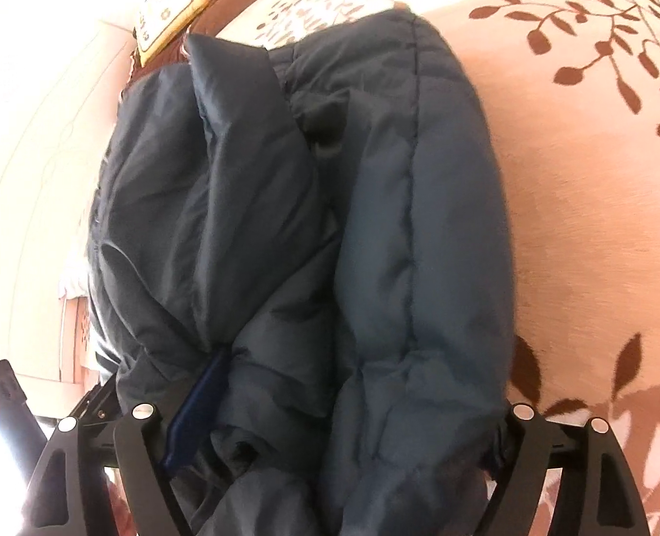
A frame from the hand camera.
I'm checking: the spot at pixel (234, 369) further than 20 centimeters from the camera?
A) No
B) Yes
A
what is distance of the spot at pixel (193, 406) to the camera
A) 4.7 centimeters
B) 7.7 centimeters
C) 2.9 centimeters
B
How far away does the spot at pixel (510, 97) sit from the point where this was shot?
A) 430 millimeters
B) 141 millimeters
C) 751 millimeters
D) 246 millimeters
B
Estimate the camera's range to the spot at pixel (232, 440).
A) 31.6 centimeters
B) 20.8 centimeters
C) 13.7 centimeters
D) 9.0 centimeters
D
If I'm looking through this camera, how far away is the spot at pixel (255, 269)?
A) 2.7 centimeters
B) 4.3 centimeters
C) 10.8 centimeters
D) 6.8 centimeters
C
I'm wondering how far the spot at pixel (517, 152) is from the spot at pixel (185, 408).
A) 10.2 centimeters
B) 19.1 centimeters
B
